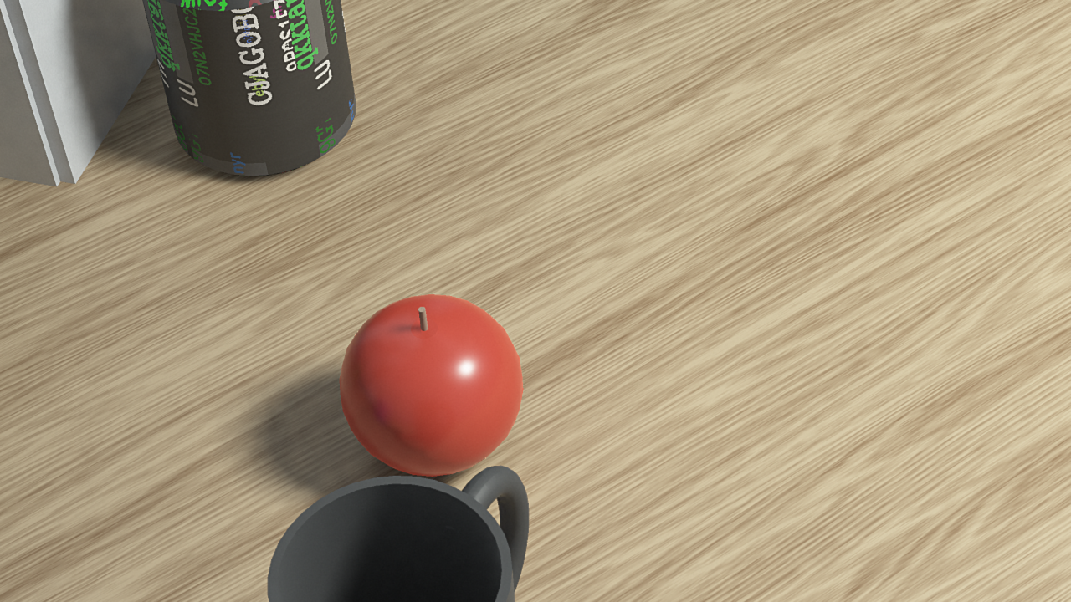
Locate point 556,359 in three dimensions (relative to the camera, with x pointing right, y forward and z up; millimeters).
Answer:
(8, 741, -23)

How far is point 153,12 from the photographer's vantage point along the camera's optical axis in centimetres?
76.6

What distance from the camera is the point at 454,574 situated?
59.5 centimetres

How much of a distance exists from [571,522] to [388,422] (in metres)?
0.078

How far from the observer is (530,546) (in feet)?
2.234

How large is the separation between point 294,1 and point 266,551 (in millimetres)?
224

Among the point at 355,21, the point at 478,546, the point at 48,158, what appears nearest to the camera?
the point at 478,546

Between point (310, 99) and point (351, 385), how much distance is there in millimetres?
168

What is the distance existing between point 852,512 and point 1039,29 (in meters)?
0.295

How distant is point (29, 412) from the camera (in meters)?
0.734

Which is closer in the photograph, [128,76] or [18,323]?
[18,323]

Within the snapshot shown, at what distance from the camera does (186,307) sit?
2.523ft

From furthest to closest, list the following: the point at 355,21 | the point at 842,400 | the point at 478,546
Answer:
the point at 355,21
the point at 842,400
the point at 478,546

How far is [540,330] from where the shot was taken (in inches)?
29.61

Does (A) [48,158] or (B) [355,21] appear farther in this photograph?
(B) [355,21]

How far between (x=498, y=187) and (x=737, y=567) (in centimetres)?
21.8

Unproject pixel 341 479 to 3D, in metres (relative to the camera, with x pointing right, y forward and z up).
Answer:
(-0.073, 0.705, -0.067)

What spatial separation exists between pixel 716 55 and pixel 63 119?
0.294 meters

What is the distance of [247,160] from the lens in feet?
2.644

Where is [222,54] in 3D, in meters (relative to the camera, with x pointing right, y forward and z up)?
(-0.127, 0.763, 0.100)

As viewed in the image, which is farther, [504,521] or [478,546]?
[504,521]

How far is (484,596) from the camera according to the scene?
59.1 centimetres

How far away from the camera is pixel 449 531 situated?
0.578 metres
